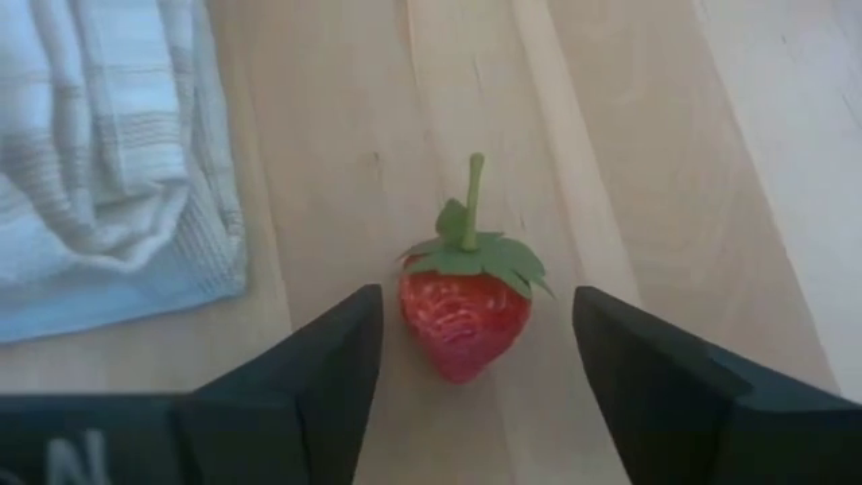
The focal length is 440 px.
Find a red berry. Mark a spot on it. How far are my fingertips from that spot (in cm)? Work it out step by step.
Where the fingertips would meet: pixel (473, 317), depth ~ 10.9 cm
Red berry: pixel (465, 311), depth ~ 9.0 cm
Ahead = object depth - fingertip depth = 9.0 - 10.9 = -1.9 cm
Right of the fingertips ~ -0.3 cm
Down from the fingertips ~ -0.4 cm
Straight-line distance = sqrt(ahead**2 + right**2 + down**2) = sqrt((-1.9)**2 + (-0.3)**2 + (-0.4)**2) = 2.0 cm
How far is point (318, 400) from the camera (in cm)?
7.1
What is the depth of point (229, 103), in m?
0.120
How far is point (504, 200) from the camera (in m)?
0.120
